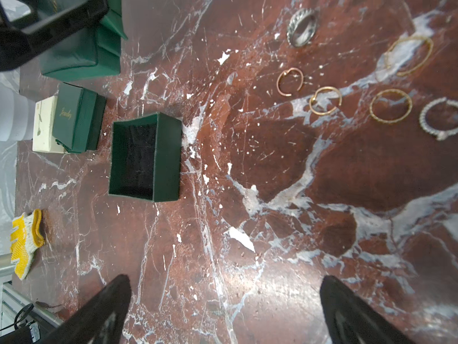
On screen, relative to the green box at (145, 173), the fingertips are lower.
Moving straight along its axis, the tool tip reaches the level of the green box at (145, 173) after 5.2 in.
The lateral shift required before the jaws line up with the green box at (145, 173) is 3.5 in to the left.
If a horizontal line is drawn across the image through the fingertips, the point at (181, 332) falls below it.
